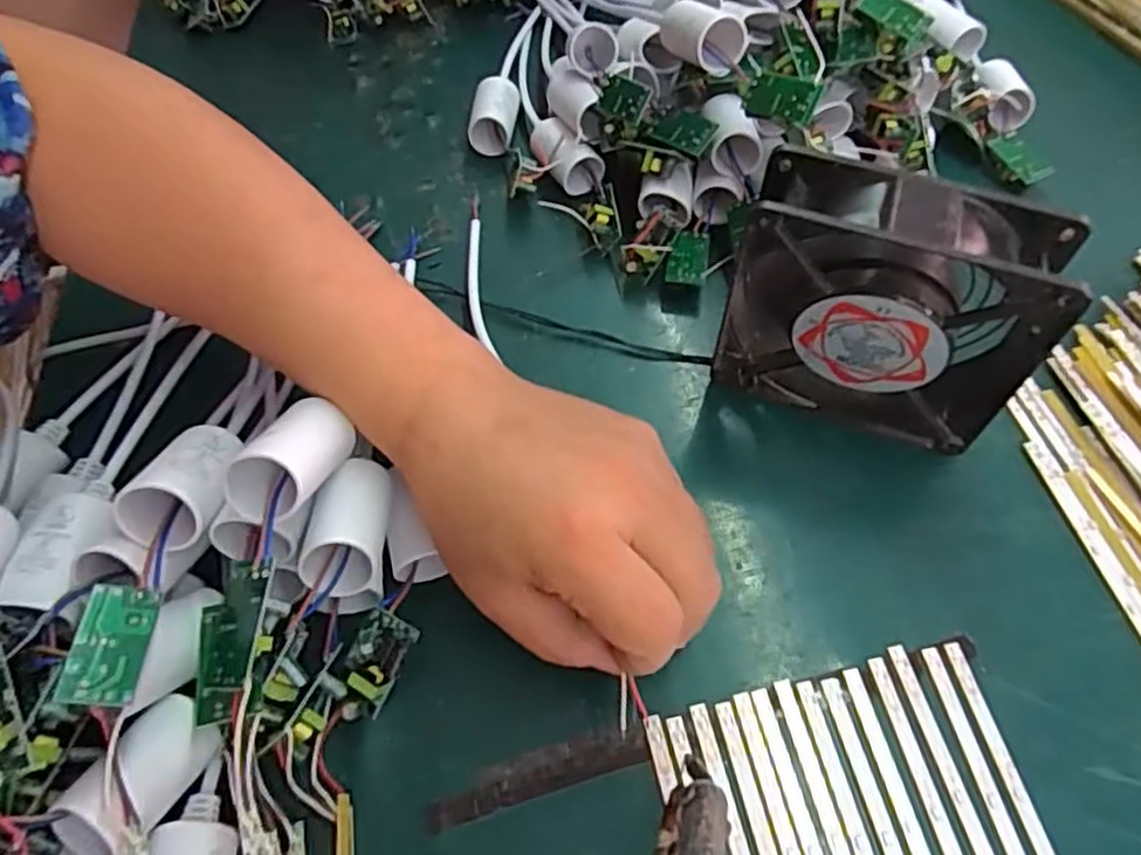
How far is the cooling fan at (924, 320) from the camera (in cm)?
32.2
